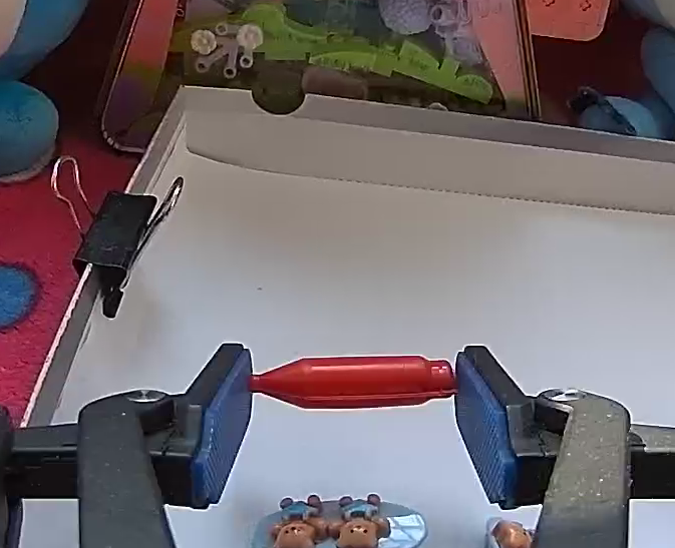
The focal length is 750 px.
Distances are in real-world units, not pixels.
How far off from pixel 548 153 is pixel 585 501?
0.730ft

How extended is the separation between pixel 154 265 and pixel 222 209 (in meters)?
0.038

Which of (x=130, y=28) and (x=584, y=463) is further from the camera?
(x=130, y=28)

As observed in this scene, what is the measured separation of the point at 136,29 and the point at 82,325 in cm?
13.3

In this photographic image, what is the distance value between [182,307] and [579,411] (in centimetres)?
15.0

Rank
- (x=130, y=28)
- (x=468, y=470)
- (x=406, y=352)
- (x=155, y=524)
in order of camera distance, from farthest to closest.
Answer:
(x=130, y=28) → (x=406, y=352) → (x=468, y=470) → (x=155, y=524)

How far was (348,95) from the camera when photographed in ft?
0.931

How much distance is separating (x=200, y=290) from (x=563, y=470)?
16.5 cm

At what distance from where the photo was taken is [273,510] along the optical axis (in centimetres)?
17.9

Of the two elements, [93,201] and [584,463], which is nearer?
[584,463]

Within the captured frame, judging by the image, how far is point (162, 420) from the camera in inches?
4.26

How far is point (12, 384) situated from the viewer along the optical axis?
0.197m

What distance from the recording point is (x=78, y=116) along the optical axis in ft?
0.975

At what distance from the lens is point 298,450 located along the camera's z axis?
0.194 metres

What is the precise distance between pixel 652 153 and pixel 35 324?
0.235 m

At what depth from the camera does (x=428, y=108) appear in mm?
274

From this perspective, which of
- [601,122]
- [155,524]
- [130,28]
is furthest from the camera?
[601,122]

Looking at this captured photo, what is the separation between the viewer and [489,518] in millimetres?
182

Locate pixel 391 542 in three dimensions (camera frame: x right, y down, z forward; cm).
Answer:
(1.2, 6.1, 16.2)

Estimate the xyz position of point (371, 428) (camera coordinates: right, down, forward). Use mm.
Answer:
(9, 42, 202)

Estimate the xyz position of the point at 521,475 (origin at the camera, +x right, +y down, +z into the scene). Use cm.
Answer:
(2.6, 2.9, 10.1)

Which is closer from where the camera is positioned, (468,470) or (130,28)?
(468,470)

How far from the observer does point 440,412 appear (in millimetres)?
208
